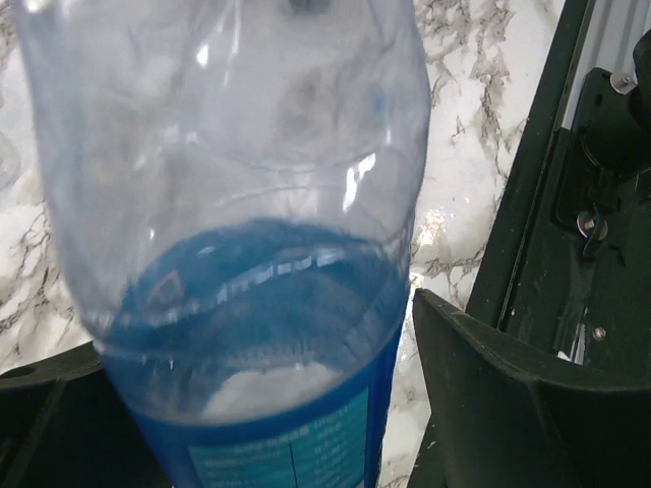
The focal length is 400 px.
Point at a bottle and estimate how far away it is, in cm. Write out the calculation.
Location: (234, 144)
Edge pixels: (56, 244), (408, 244)
Size in the image = 408 - 56 = 352 px
Actual size ≈ 27.6 cm
Depth = focal length * actual size / size in the image = 400 * 27.6 / 352 = 31.4 cm
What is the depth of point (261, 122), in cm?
34.5
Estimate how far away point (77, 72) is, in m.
0.32
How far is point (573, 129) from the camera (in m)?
0.40
